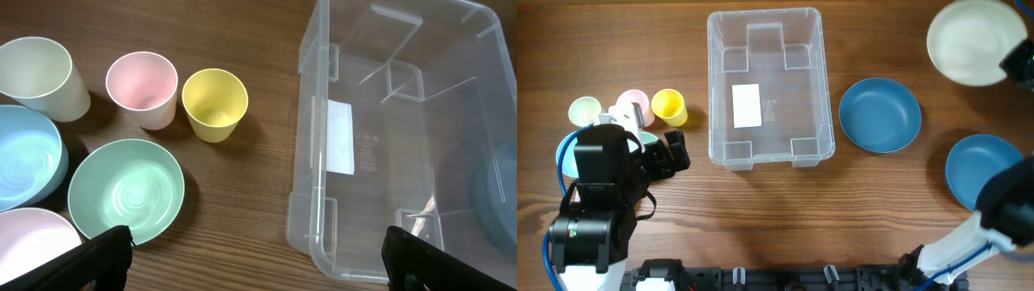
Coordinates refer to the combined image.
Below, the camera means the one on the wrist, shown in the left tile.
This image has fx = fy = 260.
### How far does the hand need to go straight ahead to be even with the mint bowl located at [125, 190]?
about 19.6 centimetres

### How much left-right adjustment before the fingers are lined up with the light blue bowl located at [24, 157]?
left 28.4 centimetres

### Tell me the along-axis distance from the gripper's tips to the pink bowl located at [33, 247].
about 13.7 centimetres

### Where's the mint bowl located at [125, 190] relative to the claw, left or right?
left

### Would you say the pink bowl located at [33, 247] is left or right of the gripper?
left

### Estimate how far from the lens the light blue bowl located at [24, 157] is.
about 31.5 centimetres

